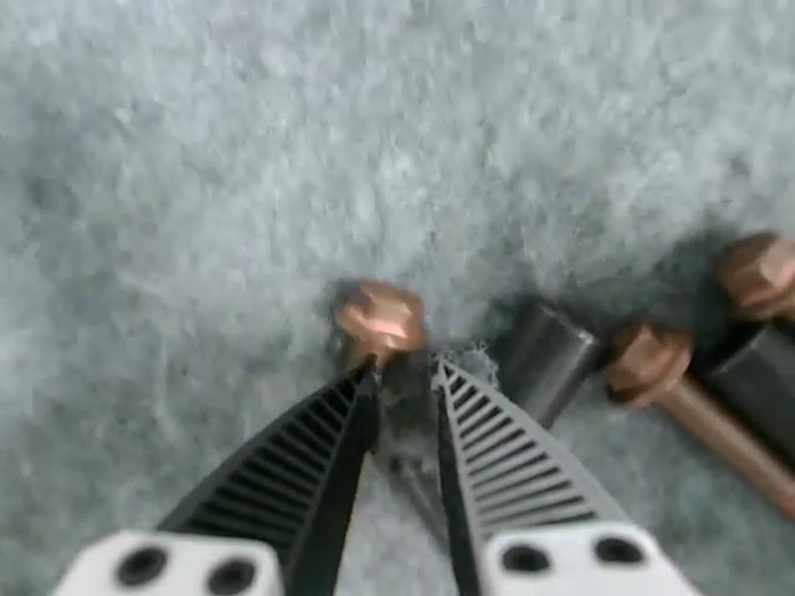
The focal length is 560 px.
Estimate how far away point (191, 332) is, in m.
0.136
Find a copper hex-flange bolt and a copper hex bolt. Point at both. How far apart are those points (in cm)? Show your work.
Copper hex-flange bolt: pixel (754, 272), depth ≈ 10.4 cm
Copper hex bolt: pixel (647, 371), depth ≈ 10.8 cm
Difference in the image plane ≈ 2.6 cm
Depth difference = 10.8 - 10.4 = 0.4 cm
Total distance = √(difference in the image plane² + depth difference²) = √(2.6² + 0.4²) = 2.6 cm
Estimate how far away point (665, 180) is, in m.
0.115
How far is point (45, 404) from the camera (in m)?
0.145
